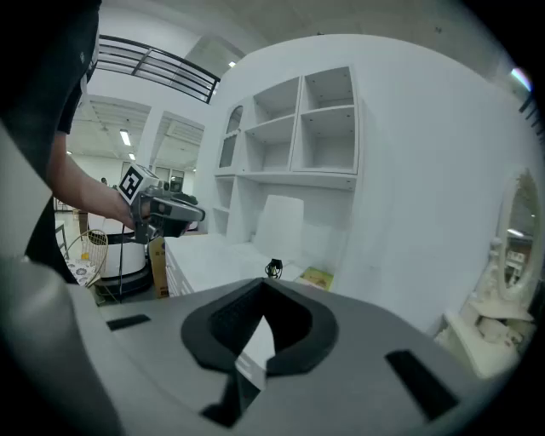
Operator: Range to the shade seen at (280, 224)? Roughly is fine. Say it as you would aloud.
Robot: fourteen inches
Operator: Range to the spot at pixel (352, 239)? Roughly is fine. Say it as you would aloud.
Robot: eighteen inches
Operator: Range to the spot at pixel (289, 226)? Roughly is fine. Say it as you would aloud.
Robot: fourteen inches
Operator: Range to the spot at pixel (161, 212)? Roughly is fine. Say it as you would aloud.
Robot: eight inches
